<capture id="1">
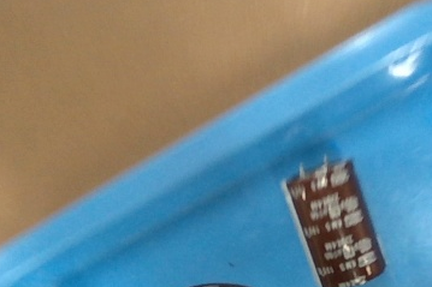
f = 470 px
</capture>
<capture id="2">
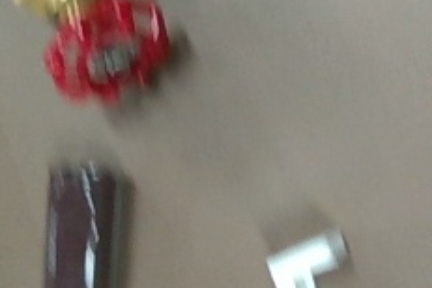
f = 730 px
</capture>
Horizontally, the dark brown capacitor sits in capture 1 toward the right.
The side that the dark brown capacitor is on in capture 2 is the left.
